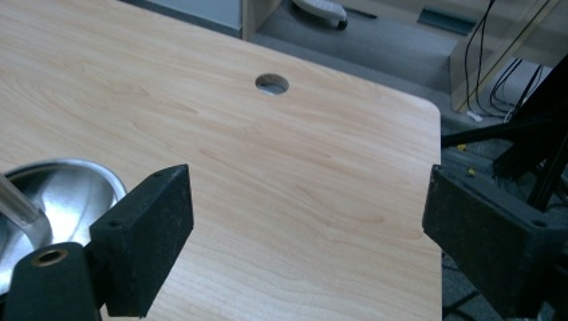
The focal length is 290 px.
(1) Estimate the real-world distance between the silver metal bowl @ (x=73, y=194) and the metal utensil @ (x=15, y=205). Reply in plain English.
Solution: It's about 5.6 centimeters.
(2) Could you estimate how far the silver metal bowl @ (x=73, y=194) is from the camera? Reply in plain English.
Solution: The depth is 27.9 centimeters.
